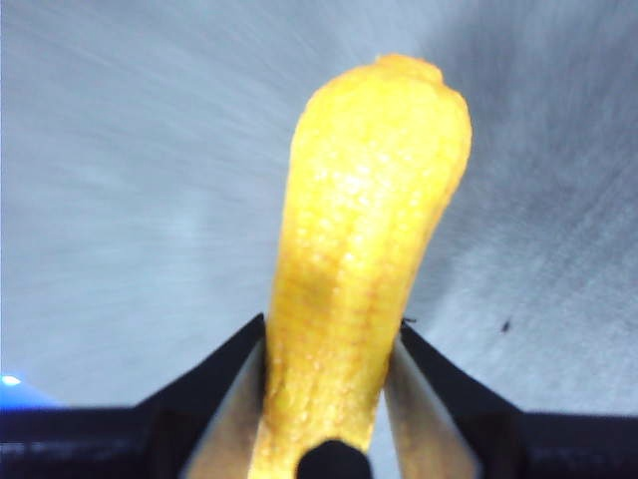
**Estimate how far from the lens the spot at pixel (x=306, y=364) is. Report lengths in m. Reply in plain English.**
The depth is 0.107 m.

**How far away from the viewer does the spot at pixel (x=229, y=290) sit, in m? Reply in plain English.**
Depth: 0.211 m.

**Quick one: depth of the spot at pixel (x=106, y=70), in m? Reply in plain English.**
Somewhere near 0.204 m.

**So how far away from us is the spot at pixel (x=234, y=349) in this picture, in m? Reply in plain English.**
I'd say 0.106 m.

